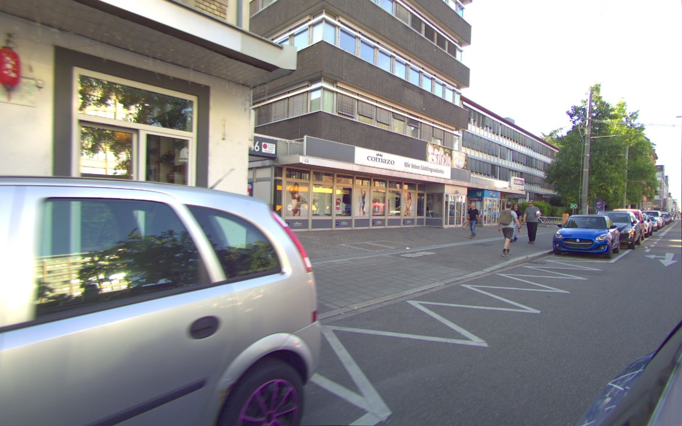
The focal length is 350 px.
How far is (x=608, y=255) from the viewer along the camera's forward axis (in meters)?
12.2

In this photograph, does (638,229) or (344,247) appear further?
(638,229)

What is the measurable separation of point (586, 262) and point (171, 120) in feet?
39.9

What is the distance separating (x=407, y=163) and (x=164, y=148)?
529 inches

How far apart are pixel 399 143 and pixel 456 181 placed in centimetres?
566

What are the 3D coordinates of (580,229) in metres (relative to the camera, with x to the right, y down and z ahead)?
(8.63, 0.71, 12.45)

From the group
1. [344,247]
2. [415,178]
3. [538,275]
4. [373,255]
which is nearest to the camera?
[538,275]

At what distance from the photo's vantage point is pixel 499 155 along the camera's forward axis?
56115 mm

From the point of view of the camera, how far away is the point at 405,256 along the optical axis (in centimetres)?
1040

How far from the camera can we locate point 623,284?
24.3 ft

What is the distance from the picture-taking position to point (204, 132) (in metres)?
6.18

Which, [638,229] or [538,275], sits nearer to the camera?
[538,275]

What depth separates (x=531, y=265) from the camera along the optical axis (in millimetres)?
10116

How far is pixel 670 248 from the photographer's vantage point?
49.1ft

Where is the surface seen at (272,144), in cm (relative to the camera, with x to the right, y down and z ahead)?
(-261, -256, 1454)

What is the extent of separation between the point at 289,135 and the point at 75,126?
12.4 m

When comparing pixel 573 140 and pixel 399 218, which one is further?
pixel 573 140

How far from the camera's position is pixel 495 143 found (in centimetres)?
5453

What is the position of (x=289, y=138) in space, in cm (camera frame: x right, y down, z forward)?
(-202, -289, 1514)

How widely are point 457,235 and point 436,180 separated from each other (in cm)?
530

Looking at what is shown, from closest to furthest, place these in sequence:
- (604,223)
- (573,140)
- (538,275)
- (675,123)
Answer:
(538,275)
(604,223)
(675,123)
(573,140)

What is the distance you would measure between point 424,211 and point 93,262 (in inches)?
864

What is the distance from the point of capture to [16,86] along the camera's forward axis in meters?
4.49
